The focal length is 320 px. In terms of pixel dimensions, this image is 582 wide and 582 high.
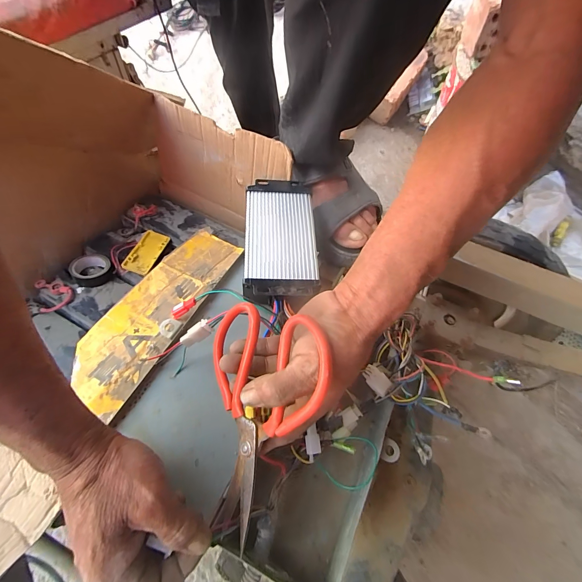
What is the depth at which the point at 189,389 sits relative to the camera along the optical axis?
1.107ft

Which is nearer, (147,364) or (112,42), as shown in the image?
(147,364)

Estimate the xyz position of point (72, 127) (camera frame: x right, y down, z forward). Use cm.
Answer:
(-29.3, -21.9, 42.3)

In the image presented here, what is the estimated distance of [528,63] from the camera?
0.690 feet

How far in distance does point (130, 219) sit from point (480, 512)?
1.050 metres

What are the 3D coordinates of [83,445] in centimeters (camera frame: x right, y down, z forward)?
(-14.6, 10.9, 22.2)

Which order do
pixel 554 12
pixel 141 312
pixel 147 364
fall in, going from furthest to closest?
pixel 141 312
pixel 147 364
pixel 554 12

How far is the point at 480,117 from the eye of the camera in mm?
230

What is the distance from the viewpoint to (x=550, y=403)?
0.880 meters

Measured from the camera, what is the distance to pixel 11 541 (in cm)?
28.1

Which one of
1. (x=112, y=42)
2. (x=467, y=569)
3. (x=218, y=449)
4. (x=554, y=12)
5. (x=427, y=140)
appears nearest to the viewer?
(x=554, y=12)

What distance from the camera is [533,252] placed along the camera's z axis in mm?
528

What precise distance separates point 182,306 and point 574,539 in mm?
1108

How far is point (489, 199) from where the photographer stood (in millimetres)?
233

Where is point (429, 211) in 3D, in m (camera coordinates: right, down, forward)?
(0.106, -0.061, 0.243)

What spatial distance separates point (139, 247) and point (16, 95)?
207 mm

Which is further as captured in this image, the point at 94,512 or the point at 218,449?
the point at 218,449

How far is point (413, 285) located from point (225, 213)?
380 millimetres

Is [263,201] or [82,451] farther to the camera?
[263,201]

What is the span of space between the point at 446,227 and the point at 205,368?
271 millimetres

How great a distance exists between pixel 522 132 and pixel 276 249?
0.854ft

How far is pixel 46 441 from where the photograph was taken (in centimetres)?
20.6

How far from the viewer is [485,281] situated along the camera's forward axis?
19.33 inches
